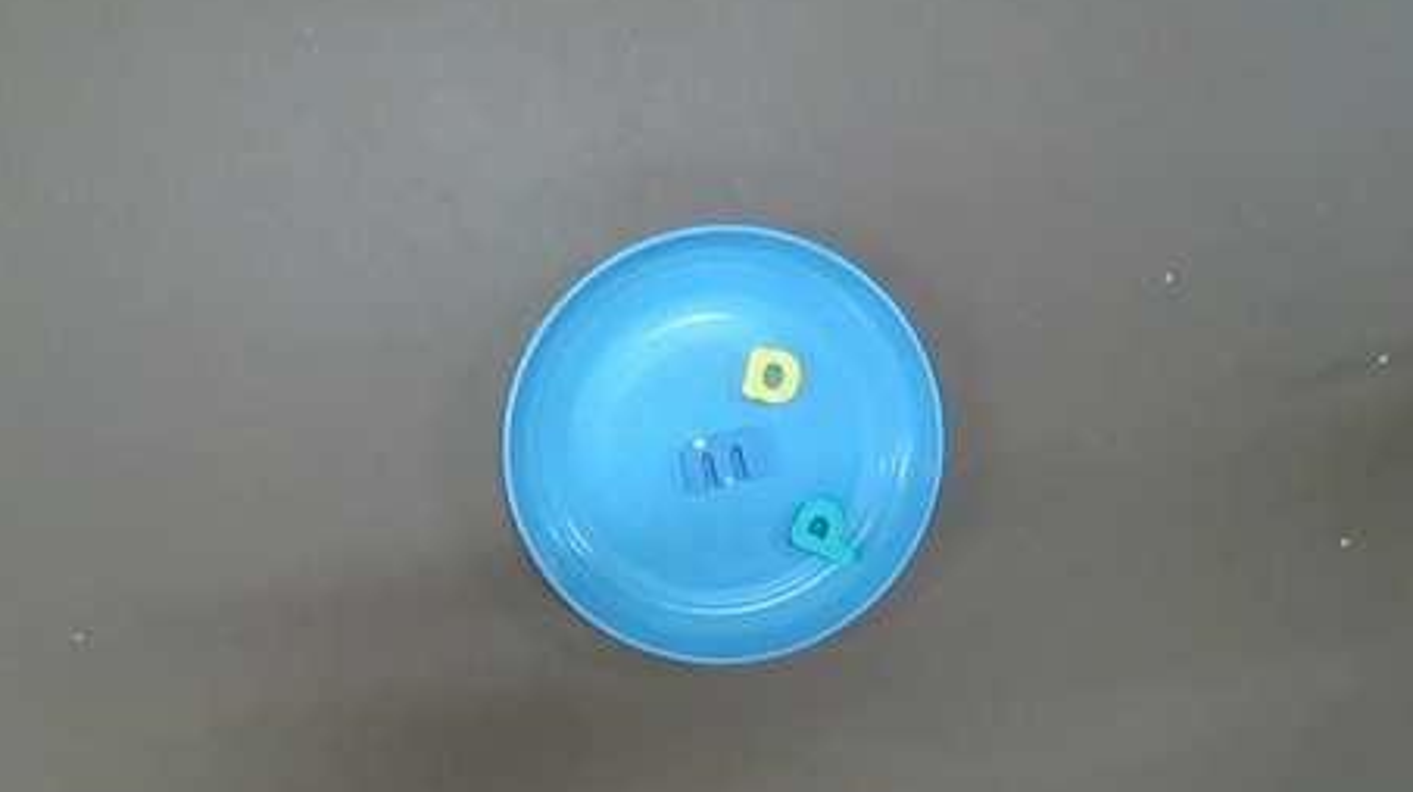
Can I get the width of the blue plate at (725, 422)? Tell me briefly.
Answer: Measured across, the blue plate at (725, 422) comes to 19.7 centimeters.
